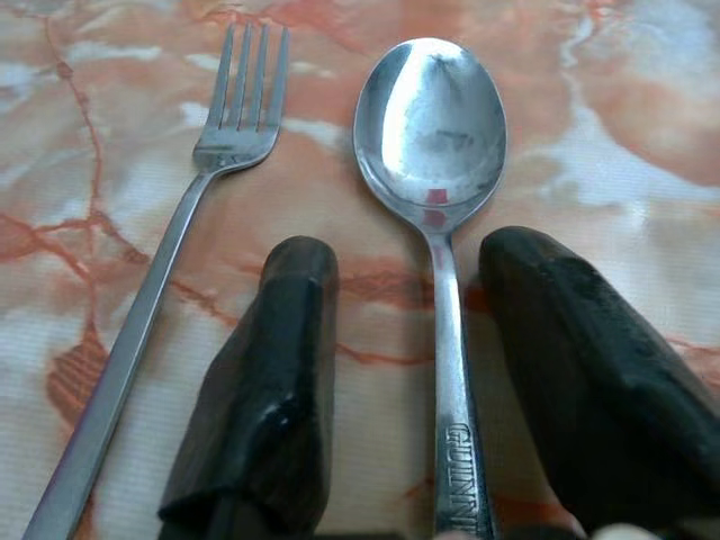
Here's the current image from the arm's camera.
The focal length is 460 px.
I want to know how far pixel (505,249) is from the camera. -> 90 mm
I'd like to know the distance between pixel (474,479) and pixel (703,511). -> 36 mm
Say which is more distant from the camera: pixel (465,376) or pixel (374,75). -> Pixel (374,75)
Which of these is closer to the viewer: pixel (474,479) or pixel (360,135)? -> Pixel (474,479)
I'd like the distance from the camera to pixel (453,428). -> 79 mm
